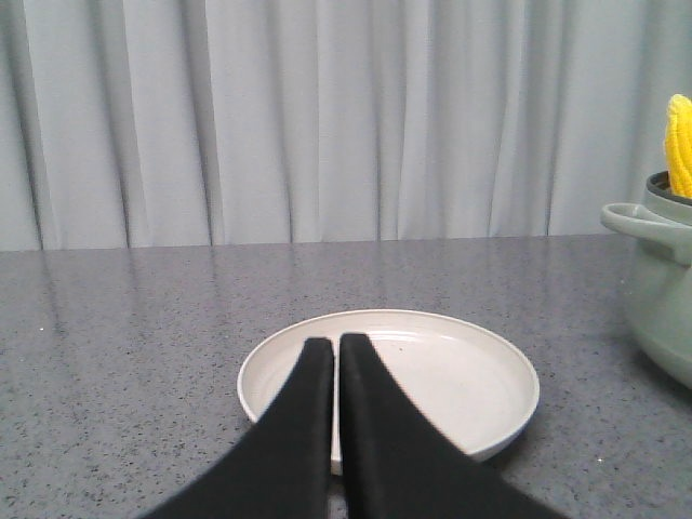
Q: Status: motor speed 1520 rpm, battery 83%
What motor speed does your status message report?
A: 1520 rpm
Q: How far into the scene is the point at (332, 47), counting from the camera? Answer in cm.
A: 70.1 centimetres
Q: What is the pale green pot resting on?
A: The speckled countertop
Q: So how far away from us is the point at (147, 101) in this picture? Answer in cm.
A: 73.1 centimetres
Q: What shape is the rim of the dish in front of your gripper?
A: Round
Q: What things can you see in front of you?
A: I can see a shallow white dish, a pale green pot with something yellow at its top, a dark speckled countertop and a light grey curtain.
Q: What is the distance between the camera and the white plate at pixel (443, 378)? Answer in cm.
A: 38.3 centimetres
